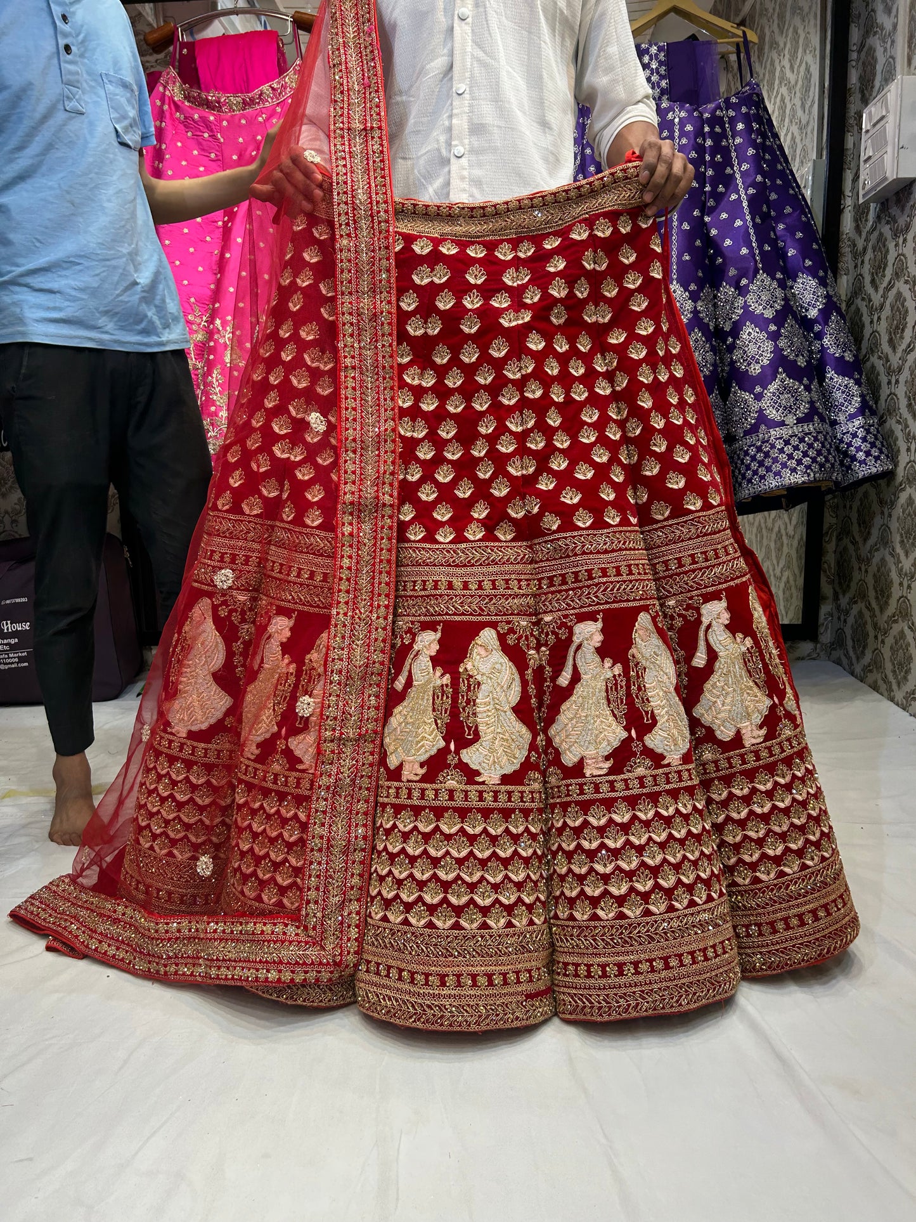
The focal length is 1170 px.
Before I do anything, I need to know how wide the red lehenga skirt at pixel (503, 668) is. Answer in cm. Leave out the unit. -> 96.5
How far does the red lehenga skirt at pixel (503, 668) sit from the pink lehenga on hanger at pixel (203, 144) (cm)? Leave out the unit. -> 146.5
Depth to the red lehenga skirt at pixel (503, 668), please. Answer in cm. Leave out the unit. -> 131.9
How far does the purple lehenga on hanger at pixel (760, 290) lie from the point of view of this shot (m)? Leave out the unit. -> 2.209
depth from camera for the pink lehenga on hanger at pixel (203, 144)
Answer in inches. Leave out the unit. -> 89.5
